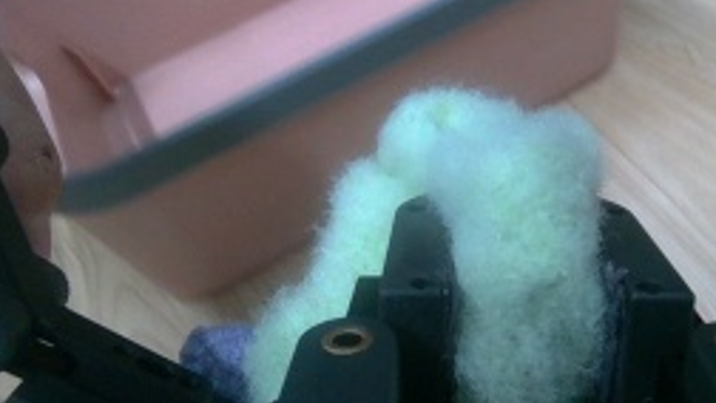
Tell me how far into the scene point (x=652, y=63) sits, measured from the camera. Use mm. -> 288
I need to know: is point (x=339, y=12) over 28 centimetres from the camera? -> Yes.
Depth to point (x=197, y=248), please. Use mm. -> 245
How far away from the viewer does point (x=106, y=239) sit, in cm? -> 23
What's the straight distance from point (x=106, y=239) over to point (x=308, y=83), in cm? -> 9
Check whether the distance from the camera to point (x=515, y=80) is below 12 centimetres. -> No.
